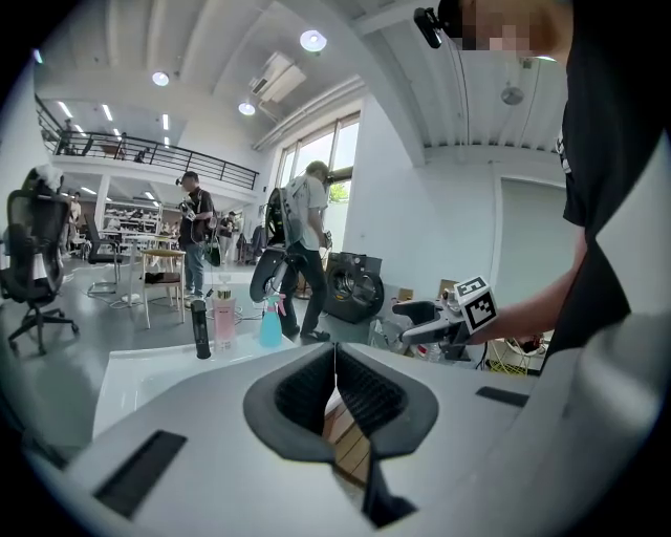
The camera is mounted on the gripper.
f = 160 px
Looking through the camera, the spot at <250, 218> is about 5.67m away.
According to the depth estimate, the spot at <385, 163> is 2.58m from the camera.
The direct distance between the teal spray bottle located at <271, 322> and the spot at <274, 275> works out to 0.73m.
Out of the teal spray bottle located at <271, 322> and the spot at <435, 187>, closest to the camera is the teal spray bottle located at <271, 322>.
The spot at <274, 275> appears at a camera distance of 1.21m.
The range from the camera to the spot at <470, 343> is 0.21m.
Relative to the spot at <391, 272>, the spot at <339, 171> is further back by 0.93m.
